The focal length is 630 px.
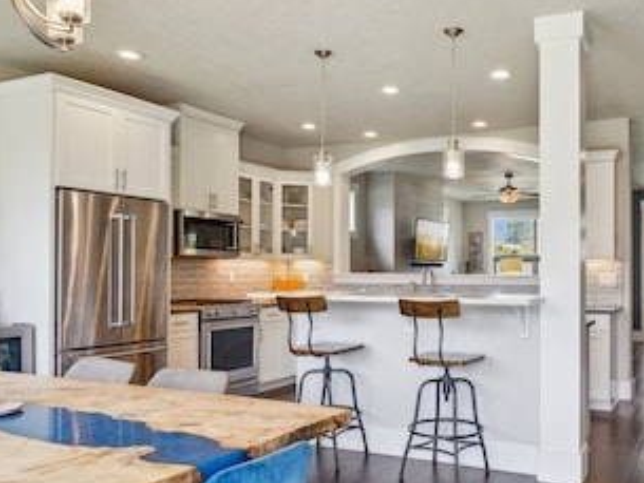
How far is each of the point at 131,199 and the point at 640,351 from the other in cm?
749

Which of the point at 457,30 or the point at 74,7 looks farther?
the point at 457,30

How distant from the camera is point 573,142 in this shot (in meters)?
3.38

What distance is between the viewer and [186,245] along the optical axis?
5.85 m

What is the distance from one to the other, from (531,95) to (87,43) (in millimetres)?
3296

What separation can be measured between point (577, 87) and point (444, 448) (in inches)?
93.0

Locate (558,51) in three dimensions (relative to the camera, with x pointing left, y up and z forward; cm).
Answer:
(-136, 109, 344)

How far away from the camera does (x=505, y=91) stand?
5.01m

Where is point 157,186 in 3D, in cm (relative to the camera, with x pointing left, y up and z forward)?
(125, 43, 531)

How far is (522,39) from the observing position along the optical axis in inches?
150

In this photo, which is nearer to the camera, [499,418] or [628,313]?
[499,418]

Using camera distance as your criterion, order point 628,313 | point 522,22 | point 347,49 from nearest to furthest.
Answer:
point 522,22
point 347,49
point 628,313

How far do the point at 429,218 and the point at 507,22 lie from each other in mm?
6432

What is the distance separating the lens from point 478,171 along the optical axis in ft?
29.3

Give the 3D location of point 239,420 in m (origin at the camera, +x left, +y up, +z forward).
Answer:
(0.23, -0.54, 1.91)

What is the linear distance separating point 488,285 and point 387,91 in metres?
2.13

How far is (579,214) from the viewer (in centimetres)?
338

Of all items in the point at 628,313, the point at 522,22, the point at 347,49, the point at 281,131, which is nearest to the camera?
the point at 522,22

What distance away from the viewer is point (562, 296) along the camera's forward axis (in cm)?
337

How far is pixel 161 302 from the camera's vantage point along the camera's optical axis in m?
5.16

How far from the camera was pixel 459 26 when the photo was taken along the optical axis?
371 cm

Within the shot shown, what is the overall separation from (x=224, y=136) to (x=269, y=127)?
0.60 metres

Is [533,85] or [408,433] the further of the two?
[533,85]
